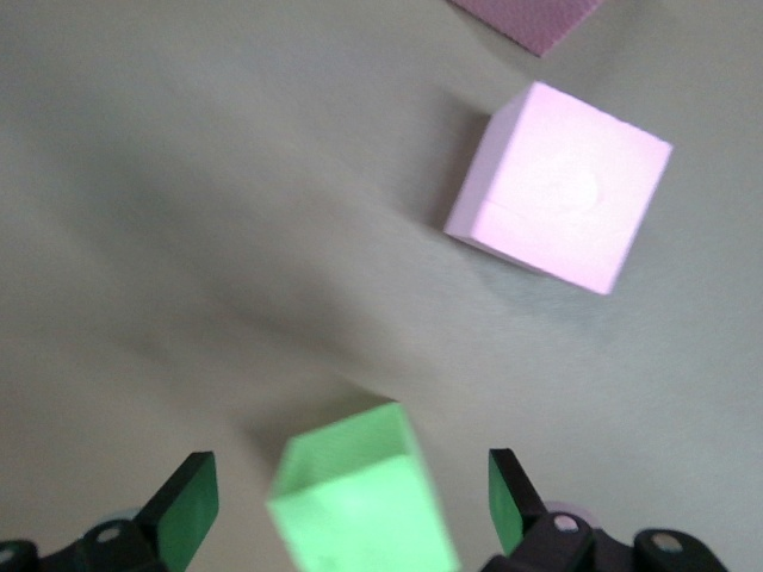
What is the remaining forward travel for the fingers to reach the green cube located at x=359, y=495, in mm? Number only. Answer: 15
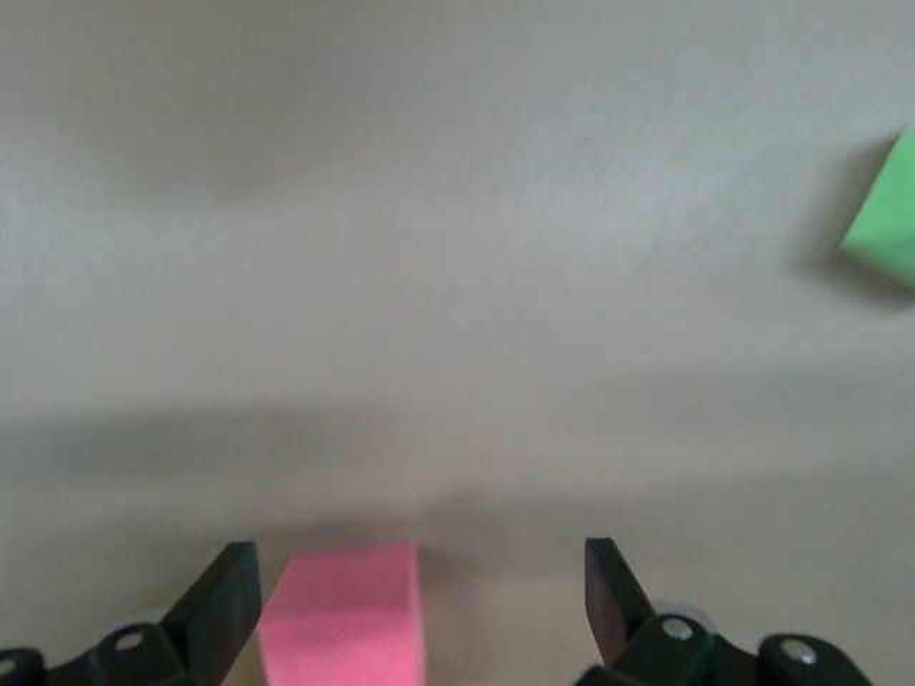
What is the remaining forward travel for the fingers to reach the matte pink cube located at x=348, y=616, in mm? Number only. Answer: 37
